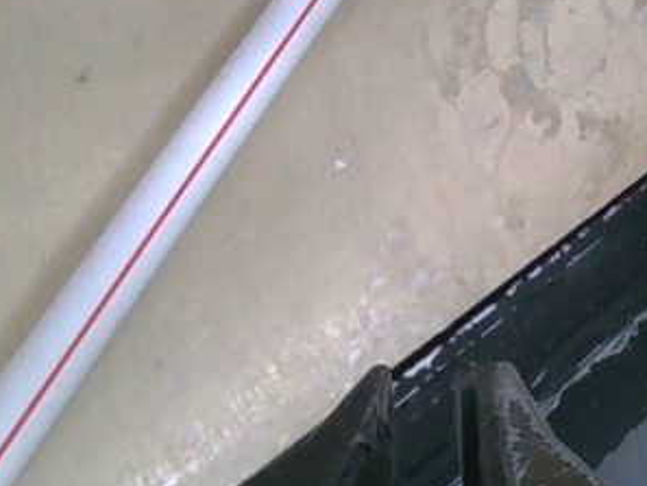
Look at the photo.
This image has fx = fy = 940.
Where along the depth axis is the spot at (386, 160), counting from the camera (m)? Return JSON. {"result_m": 0.458}
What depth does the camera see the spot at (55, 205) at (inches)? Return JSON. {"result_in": 15.2}
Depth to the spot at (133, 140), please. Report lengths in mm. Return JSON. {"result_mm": 403}
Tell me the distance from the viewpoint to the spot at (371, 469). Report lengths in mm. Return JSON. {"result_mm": 102}
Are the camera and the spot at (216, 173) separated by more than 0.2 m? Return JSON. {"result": true}
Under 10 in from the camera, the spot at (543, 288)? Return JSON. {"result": false}
